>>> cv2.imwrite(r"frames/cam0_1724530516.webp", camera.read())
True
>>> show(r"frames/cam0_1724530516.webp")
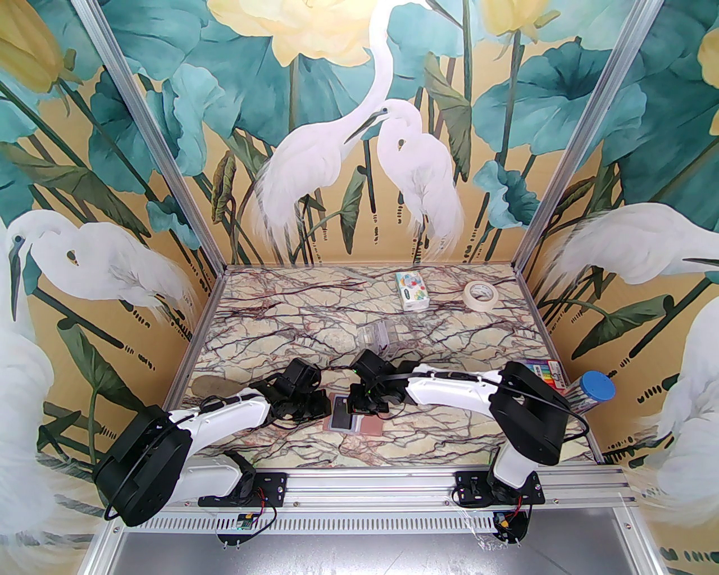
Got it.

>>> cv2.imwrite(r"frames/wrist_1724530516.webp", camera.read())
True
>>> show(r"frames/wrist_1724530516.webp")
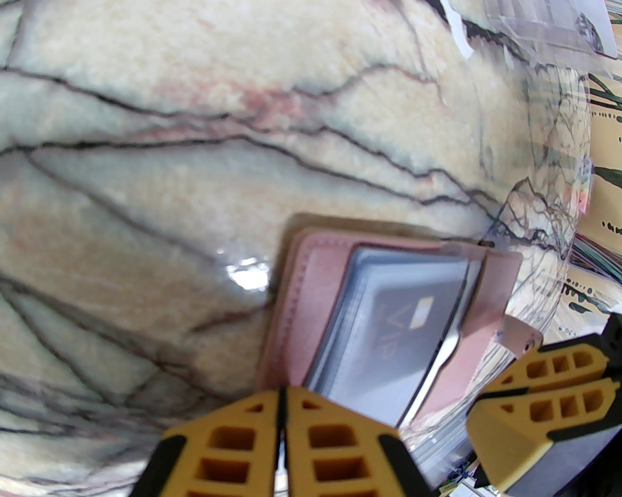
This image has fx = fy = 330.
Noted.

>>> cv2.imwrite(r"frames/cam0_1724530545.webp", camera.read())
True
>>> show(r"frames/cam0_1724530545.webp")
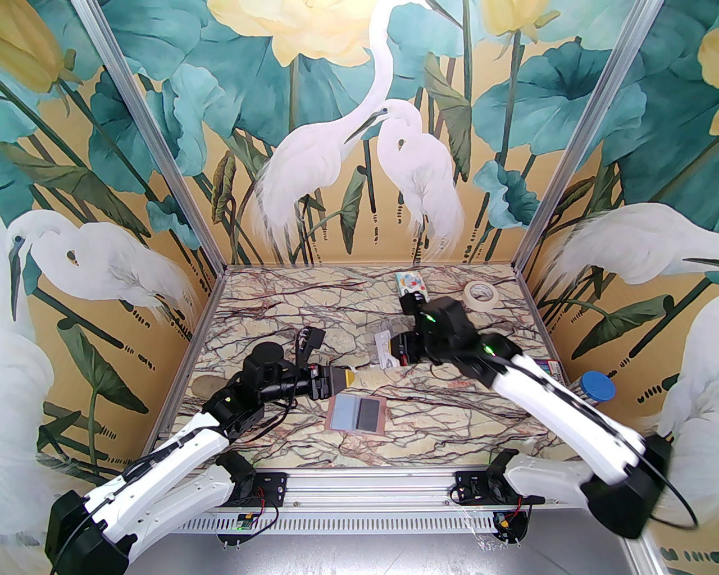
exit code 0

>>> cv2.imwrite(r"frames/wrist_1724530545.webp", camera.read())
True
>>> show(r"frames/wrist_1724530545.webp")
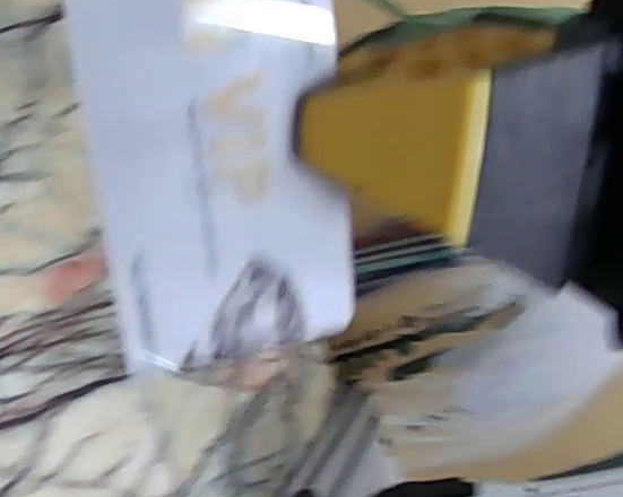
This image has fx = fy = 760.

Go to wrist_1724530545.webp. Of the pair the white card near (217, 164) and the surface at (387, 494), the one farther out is the surface at (387, 494).
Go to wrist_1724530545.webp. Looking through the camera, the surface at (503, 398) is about 75.8 centimeters away.
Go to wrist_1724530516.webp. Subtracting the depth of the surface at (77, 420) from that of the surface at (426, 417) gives 11.8 centimeters.
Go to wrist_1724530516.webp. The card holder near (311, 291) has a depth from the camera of 7.9 centimeters.
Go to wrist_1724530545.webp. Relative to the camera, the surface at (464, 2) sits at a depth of 68.8 centimeters.
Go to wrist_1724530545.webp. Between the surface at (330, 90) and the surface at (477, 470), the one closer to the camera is the surface at (330, 90).
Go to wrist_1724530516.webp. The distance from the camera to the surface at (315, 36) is 6.4 centimeters.
